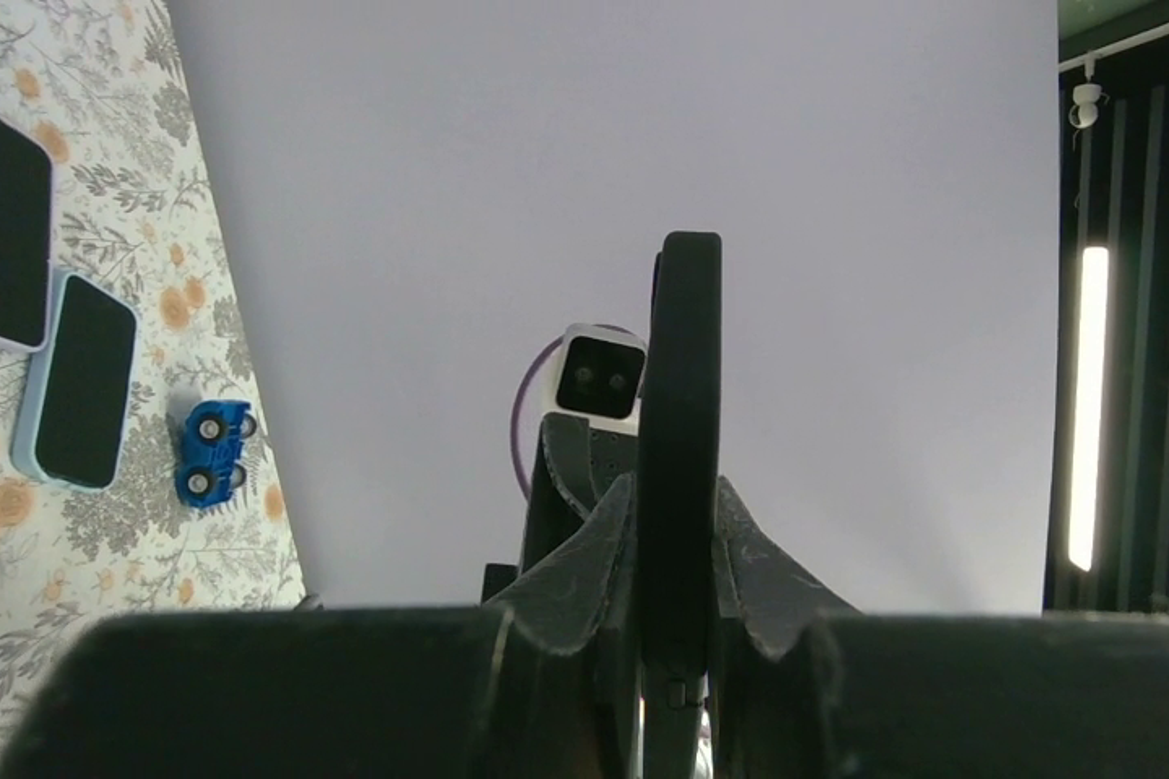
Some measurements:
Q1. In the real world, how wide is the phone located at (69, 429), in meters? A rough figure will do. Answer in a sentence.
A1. I'd put it at 0.07 m.

